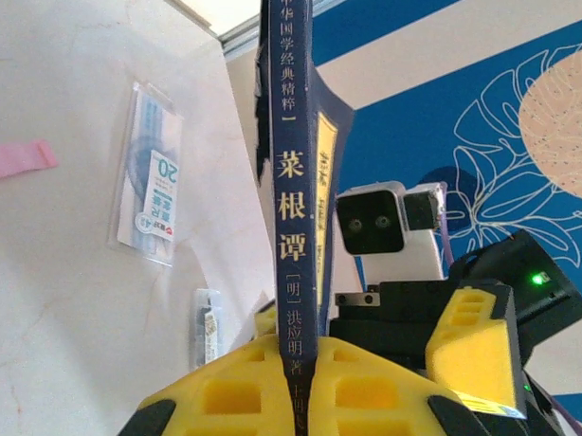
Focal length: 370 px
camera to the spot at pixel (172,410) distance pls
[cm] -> 6.0 cm.
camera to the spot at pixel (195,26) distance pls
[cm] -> 66.5 cm.
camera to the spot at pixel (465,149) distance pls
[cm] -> 61.4 cm.
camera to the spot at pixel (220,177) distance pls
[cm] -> 59.2 cm.
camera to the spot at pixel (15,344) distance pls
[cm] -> 27.7 cm.
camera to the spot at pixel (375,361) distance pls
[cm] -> 7.6 cm.
